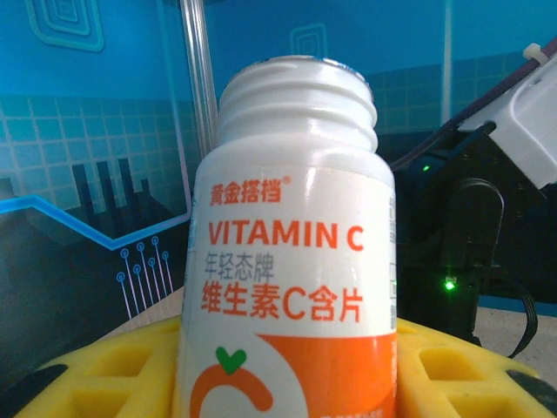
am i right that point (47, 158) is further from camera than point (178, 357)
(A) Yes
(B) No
(A) Yes
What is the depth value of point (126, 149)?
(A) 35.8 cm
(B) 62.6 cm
(B) 62.6 cm
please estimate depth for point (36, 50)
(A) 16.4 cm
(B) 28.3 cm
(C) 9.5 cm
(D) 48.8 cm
(D) 48.8 cm
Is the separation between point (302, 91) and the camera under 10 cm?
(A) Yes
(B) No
(A) Yes
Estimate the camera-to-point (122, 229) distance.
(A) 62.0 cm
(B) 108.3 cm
(A) 62.0 cm
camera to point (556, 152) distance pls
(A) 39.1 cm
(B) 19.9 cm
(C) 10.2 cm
(B) 19.9 cm
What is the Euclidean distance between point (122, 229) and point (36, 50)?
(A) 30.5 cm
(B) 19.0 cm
(A) 30.5 cm
